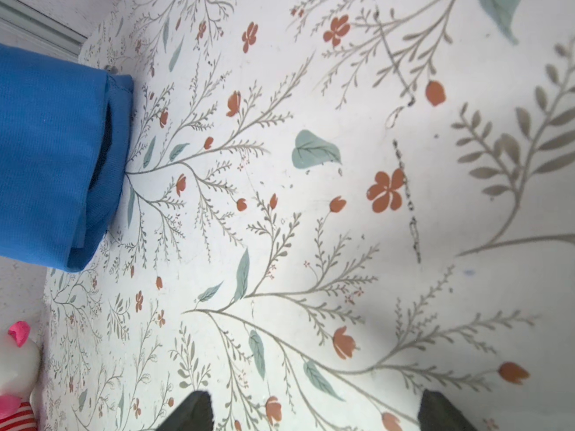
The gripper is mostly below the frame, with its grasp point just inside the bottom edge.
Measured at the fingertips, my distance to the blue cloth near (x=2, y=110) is 34.2 centimeters.
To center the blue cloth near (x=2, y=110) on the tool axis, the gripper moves 26.2 centimeters to the left and 6.8 centimeters up.
